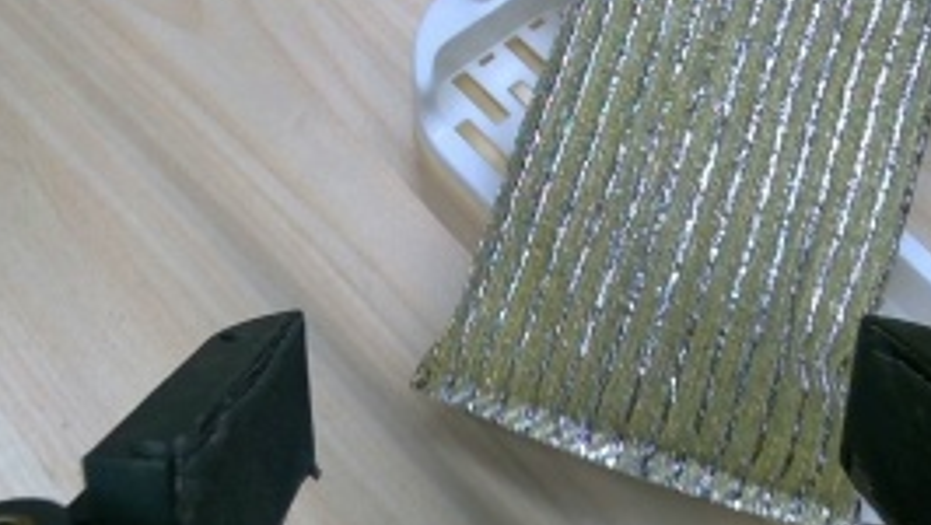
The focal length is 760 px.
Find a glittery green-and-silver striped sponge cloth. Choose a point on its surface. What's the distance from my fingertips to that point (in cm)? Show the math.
Where the fingertips would meet: at (569, 355), depth ≈ 11.2 cm
Glittery green-and-silver striped sponge cloth: at (684, 260), depth ≈ 15.8 cm
Ahead = object depth − fingertip depth = 15.8 − 11.2 = 4.6 cm
Right of the fingertips ≈ 2.7 cm
Down from the fingertips ≈ -1.7 cm
Straight-line distance = √(ahead² + right² + down²) = √(4.6² + 2.7² + (-1.7)²) = 5.6 cm
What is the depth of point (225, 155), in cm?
19.3
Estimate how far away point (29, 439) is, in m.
0.17
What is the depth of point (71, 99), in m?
0.20
